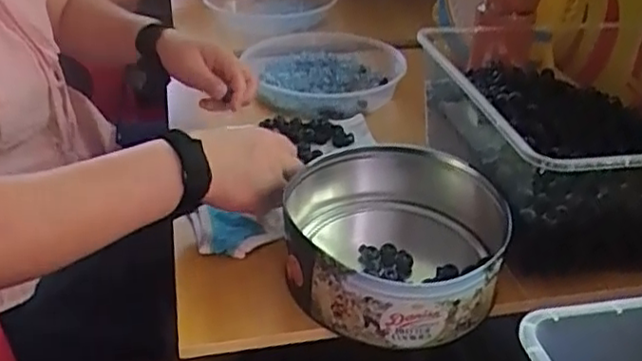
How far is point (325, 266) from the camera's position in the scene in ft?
1.701

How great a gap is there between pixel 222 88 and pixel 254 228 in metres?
0.236

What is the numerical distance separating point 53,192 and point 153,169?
8.0 centimetres

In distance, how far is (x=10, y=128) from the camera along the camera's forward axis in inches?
28.61

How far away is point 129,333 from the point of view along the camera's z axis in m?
0.707

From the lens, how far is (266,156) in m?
0.630

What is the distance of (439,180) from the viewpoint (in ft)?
2.058

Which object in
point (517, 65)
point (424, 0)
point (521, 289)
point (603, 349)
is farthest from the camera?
point (424, 0)

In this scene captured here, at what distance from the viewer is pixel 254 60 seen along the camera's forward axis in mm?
1013

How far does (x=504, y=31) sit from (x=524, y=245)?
0.351 metres

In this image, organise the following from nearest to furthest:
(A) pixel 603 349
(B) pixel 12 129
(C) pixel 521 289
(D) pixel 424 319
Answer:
1. (A) pixel 603 349
2. (D) pixel 424 319
3. (C) pixel 521 289
4. (B) pixel 12 129

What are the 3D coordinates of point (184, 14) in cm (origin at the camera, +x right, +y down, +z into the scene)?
(-28.2, -34.3, 137.3)

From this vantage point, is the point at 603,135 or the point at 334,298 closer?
the point at 334,298

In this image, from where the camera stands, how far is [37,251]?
0.510m

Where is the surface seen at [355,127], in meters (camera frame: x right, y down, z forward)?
(0.044, -0.066, 0.834)

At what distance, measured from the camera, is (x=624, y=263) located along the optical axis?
59.9cm

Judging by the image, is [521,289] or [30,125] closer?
[521,289]

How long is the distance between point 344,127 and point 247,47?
27.1 centimetres

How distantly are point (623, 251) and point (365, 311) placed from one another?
25.4 cm

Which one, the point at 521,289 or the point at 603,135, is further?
the point at 603,135

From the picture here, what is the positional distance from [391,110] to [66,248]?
52.9 centimetres

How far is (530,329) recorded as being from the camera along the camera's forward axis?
1.365ft

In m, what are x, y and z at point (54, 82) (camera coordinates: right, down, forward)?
(-0.316, -0.117, 0.787)
